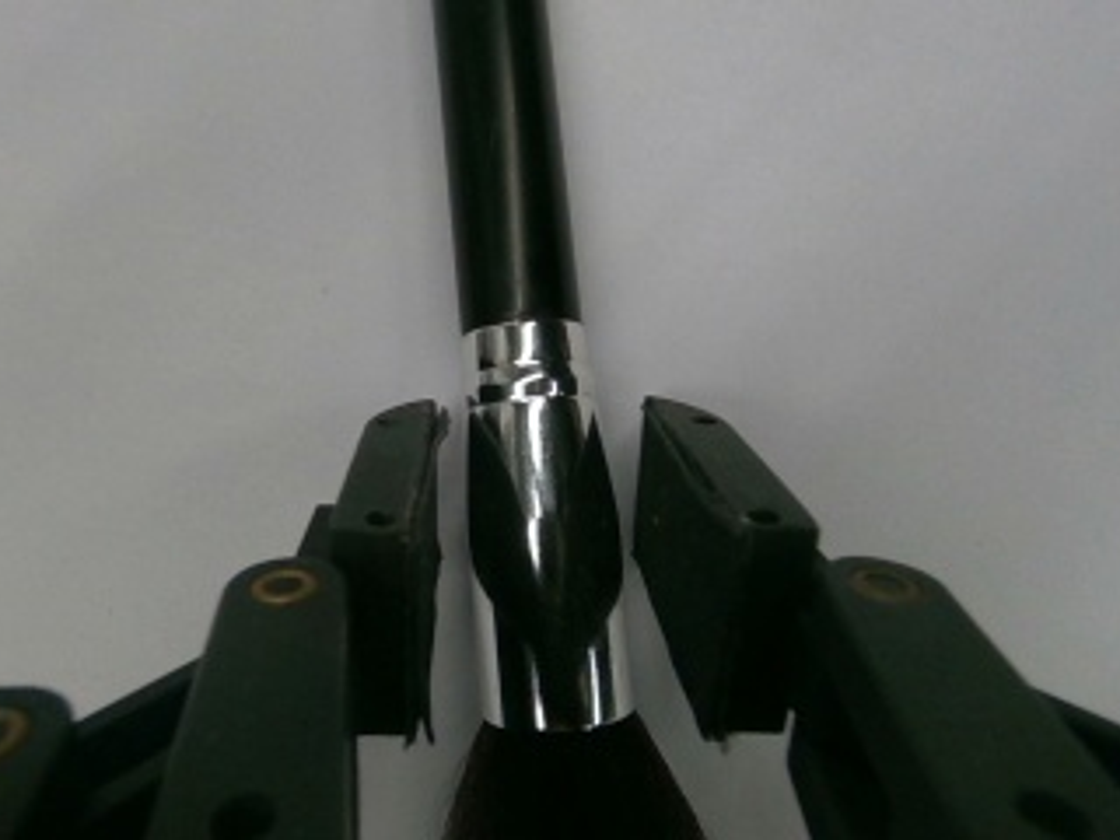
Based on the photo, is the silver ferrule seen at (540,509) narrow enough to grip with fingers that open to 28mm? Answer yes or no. yes
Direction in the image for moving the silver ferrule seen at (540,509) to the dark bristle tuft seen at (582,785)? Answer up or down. down
